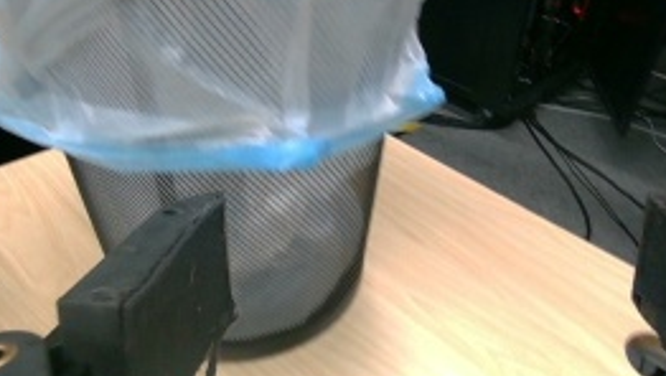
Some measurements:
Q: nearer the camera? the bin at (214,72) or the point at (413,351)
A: The bin at (214,72), by the look of it.
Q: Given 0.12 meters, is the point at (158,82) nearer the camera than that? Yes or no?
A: no
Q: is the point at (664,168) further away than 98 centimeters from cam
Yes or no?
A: yes
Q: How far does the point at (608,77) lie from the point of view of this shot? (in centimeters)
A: Somewhere near 183.7 centimeters.
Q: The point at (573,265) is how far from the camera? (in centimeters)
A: Roughly 46.6 centimeters from the viewpoint.
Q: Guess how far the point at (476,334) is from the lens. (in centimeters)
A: 40.5 centimeters from the camera.
